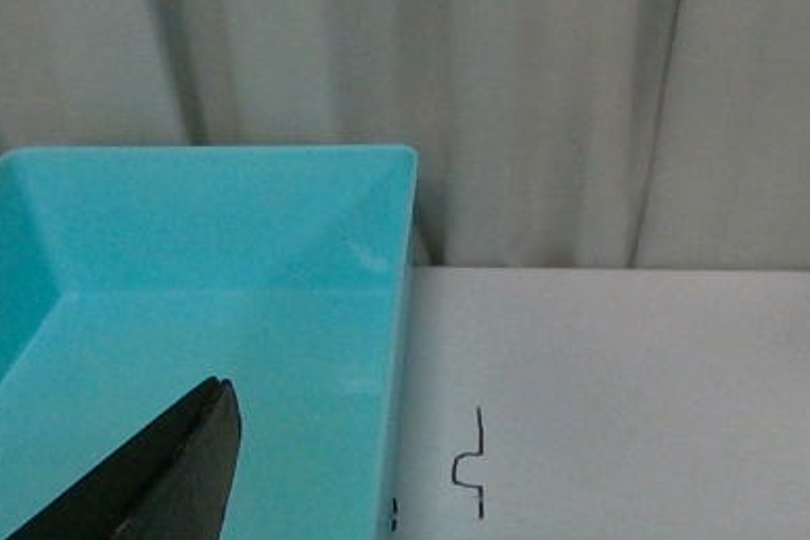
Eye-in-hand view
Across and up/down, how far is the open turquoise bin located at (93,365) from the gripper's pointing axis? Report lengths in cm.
left 23.3, then down 24.5
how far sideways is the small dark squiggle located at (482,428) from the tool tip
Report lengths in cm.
left 1.1
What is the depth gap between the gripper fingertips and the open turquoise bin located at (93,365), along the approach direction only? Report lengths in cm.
28.9
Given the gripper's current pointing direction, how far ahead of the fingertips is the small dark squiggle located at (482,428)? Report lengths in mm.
249
